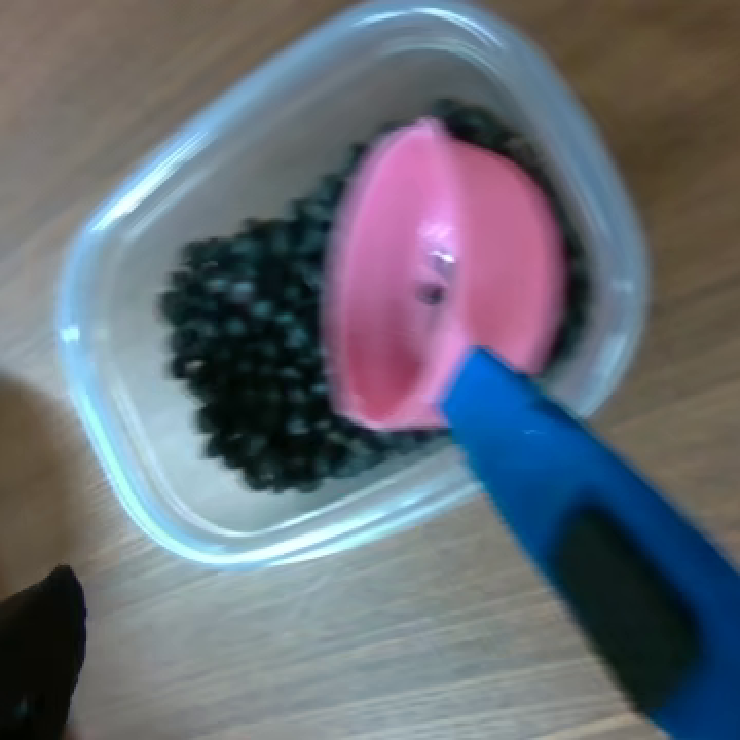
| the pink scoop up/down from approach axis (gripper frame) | 2.5 cm up |
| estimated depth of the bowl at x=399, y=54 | 16.5 cm |
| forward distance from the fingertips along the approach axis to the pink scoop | 9.1 cm |
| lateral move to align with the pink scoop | 1.8 cm to the right |
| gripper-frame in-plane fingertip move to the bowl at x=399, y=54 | 0.3 cm to the left, 7.4 cm up |
